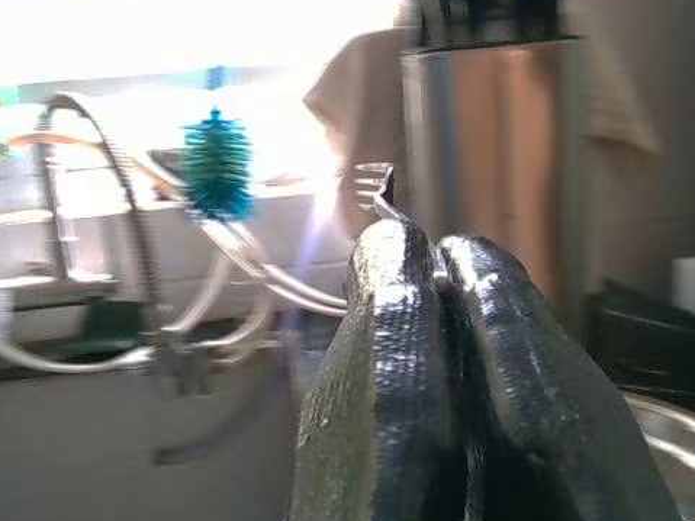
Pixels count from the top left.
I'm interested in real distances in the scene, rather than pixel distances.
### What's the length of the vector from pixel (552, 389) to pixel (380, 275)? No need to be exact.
Somewhere around 26 mm.

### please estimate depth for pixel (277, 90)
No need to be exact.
Roughly 587 mm from the viewpoint.

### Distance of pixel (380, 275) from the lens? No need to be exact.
Its depth is about 76 mm.

